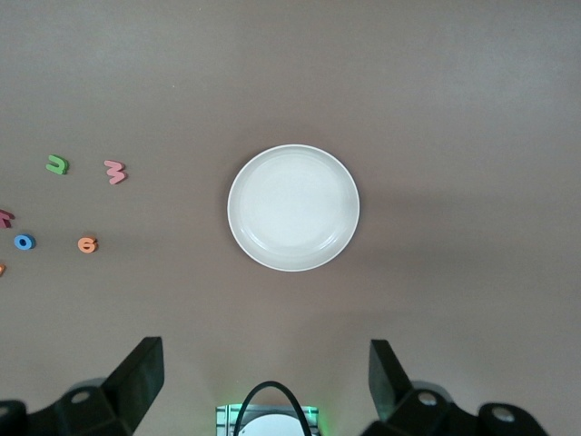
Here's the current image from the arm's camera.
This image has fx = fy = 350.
Which of the spot at column 258, row 401 or the spot at column 152, row 146 is the shorter distance from the camera?
The spot at column 152, row 146, I think.

I want to know how far the spot at column 351, row 331 is from the camera.
Looks like 624 mm.

Is the spot at column 123, row 388 at a shallower depth than the spot at column 104, row 98? (Y/N)
Y

The spot at column 123, row 388 to the spot at column 104, row 98, how far?
They're about 485 mm apart.

The spot at column 198, row 171 and the spot at column 152, row 146: distance?
Looks like 73 mm.

Please report the distance between the lens and the spot at column 519, row 238.
That's 582 mm.

I want to know how far the spot at column 198, row 171 is from the camera.
Maybe 527 mm.

